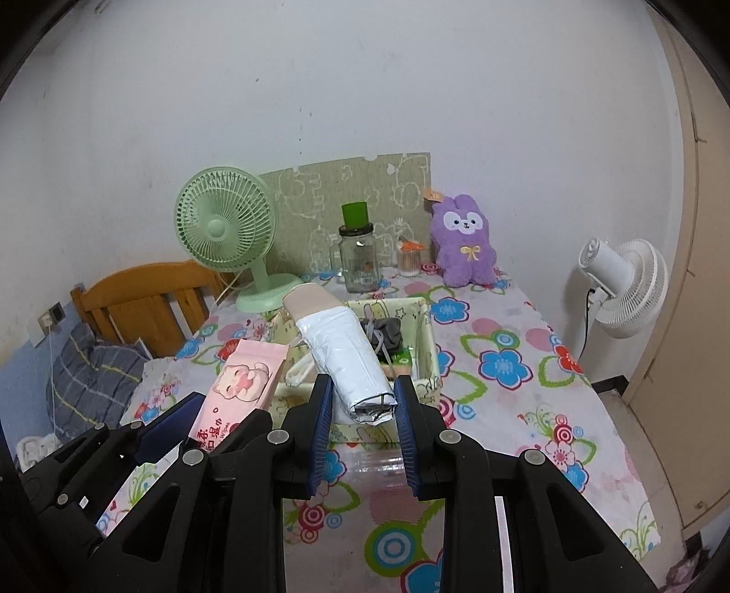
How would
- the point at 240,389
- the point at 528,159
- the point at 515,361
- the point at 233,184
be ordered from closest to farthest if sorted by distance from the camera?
the point at 240,389 → the point at 515,361 → the point at 233,184 → the point at 528,159

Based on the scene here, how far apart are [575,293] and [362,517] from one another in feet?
2.926

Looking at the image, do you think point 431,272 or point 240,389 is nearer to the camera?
point 240,389

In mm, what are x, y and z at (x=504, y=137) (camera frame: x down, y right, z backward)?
(-426, 344, -524)

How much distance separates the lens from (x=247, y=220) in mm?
453

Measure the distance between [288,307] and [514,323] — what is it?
413 mm

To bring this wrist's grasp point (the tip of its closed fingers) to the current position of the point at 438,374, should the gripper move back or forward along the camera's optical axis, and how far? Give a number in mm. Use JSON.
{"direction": "forward", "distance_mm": 106}

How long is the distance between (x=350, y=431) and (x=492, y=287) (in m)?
0.439

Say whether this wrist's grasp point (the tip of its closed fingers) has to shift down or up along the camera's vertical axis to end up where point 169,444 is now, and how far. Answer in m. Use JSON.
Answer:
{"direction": "down", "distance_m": 0.031}

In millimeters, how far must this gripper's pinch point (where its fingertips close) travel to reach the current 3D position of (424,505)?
177

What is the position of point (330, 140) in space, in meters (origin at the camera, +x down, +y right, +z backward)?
(-0.398, -0.076, -0.562)

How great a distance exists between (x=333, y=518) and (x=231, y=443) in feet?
0.605

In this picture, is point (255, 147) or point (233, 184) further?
point (255, 147)

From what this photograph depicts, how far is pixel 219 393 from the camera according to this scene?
0.138 m

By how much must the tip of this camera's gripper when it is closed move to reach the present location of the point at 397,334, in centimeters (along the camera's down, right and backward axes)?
(-1.0, 4.0, -20.0)

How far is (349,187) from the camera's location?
24.46 inches

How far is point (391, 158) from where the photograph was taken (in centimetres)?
58.0

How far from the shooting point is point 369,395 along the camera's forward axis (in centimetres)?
10.3

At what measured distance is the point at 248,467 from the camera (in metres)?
0.062

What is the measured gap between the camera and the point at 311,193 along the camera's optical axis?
0.630m

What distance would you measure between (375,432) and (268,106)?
0.701 m

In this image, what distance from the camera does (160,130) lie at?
1.680 ft

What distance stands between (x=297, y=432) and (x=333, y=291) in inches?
21.83

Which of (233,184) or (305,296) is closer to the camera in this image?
(305,296)

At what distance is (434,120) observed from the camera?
52.3cm

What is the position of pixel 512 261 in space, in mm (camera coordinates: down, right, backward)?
(-140, 410, -688)

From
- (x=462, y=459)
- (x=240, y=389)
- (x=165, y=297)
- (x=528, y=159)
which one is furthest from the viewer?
(x=165, y=297)
